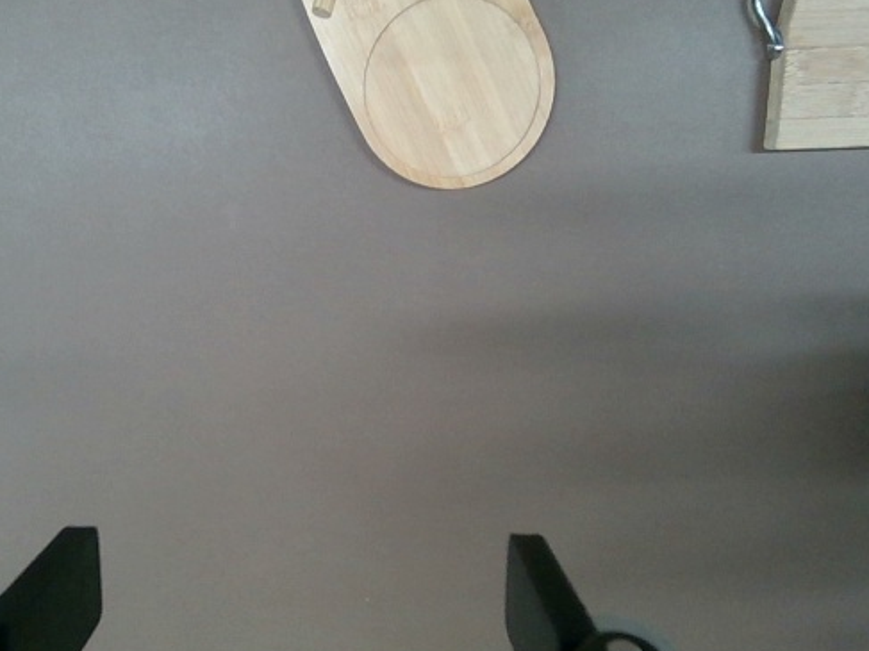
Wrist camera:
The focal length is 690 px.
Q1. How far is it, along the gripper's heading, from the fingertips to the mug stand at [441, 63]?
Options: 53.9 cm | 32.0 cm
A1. 32.0 cm

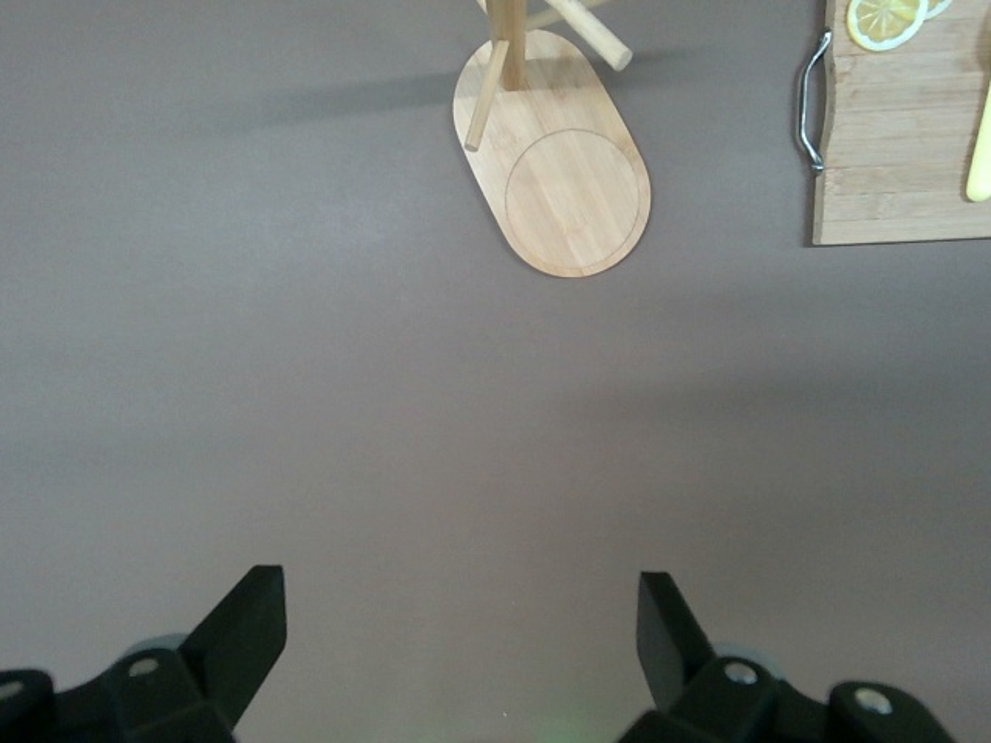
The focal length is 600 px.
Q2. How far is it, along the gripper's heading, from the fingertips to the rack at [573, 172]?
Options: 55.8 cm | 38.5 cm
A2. 38.5 cm

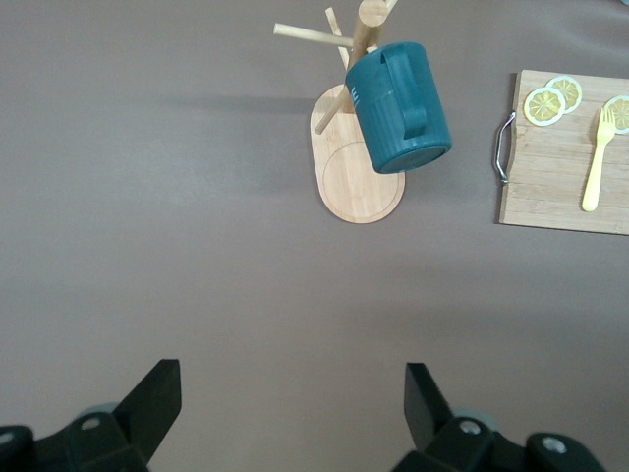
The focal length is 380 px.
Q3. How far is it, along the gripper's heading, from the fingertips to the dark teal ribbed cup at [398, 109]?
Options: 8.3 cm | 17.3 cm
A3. 17.3 cm

